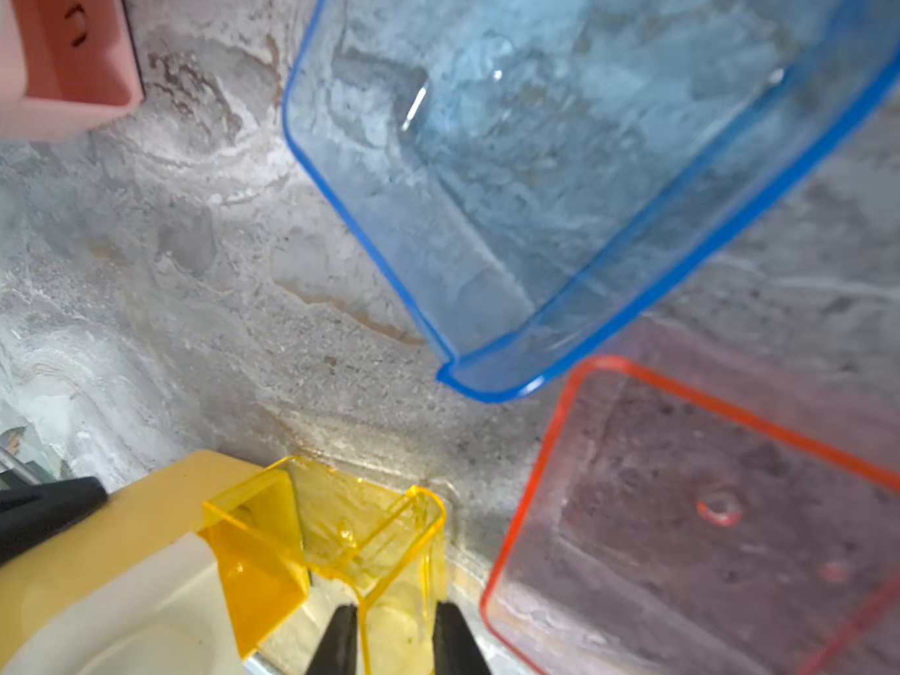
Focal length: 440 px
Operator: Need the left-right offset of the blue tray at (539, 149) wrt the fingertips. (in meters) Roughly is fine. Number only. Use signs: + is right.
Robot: +0.02
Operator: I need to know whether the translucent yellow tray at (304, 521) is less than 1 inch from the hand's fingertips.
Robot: nope
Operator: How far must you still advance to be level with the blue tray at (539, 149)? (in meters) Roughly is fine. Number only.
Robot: 0.02
